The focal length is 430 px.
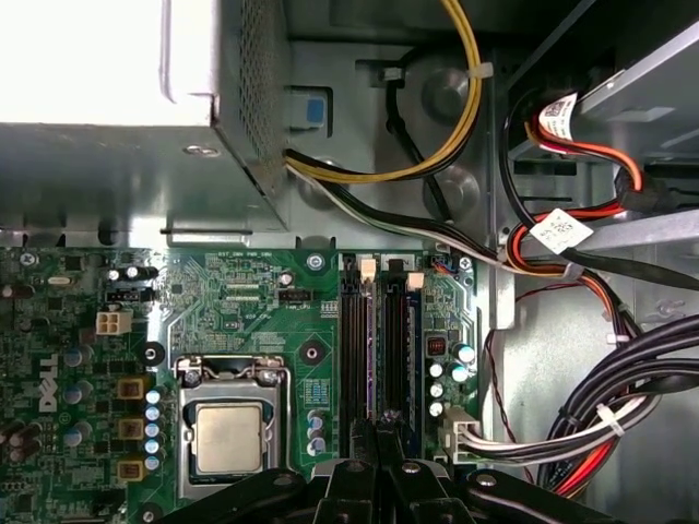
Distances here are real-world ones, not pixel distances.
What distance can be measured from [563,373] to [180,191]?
0.21 meters

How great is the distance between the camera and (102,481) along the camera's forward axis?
0.20 m

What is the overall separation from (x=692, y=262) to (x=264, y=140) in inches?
6.89

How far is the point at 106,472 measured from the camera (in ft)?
0.65

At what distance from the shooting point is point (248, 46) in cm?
9.6

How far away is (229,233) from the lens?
0.21 meters

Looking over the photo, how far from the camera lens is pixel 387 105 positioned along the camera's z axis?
0.22 m

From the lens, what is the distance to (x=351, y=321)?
0.672 ft

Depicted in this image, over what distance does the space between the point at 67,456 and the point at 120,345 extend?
0.06 metres

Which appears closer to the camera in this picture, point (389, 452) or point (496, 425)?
point (389, 452)

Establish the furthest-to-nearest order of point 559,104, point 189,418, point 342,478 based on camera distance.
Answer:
point 189,418, point 559,104, point 342,478

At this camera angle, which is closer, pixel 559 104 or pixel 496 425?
pixel 559 104

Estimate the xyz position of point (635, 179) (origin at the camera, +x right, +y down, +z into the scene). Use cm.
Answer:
(9.4, -2.9, 14.1)

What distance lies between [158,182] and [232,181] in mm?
19

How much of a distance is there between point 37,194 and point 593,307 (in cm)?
25.2

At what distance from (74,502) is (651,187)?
0.27m

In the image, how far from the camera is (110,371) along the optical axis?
200 millimetres

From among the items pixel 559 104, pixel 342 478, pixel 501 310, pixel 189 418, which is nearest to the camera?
pixel 342 478

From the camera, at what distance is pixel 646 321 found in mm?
169

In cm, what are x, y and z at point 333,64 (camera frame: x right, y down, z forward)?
(-0.7, -10.5, 22.3)

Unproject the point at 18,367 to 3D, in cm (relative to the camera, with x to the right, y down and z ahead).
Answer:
(-15.3, 4.6, 19.8)

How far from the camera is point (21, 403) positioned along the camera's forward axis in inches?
7.78
